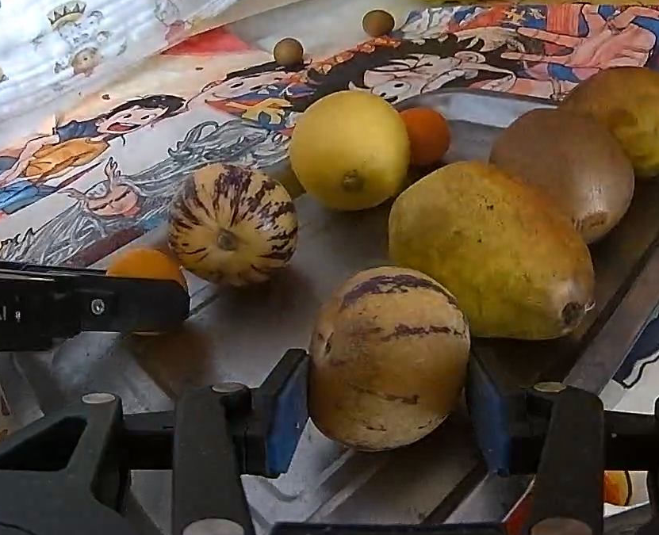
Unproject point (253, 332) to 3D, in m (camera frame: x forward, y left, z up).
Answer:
(0.223, 0.029, -0.025)

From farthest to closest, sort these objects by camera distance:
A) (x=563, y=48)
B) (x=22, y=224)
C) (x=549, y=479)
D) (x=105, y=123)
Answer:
(x=105, y=123) → (x=563, y=48) → (x=22, y=224) → (x=549, y=479)

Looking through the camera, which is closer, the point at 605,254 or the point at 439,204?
the point at 439,204

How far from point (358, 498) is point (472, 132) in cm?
23.1

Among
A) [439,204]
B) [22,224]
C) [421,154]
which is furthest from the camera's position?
[22,224]

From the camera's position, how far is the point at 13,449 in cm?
7.5

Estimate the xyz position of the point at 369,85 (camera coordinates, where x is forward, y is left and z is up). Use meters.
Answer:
(0.423, -0.029, 0.134)

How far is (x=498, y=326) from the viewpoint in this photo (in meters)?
0.169

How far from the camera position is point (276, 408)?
10.1 cm

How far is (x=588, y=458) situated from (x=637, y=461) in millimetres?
20

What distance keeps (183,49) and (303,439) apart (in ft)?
1.574

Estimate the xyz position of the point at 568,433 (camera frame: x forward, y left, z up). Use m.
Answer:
(0.077, -0.033, -0.024)

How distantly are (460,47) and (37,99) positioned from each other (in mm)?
365

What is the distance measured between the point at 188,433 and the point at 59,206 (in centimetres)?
31.1

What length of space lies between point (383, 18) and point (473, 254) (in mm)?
425

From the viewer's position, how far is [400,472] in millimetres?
158

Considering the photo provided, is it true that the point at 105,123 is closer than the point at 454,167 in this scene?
No

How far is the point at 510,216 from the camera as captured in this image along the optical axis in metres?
0.164

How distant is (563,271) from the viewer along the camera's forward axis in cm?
16.0

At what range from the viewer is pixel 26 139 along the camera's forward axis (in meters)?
0.474

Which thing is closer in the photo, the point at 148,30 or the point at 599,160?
the point at 599,160

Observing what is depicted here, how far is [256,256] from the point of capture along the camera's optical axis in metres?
0.225

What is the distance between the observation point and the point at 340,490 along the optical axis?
6.23 inches
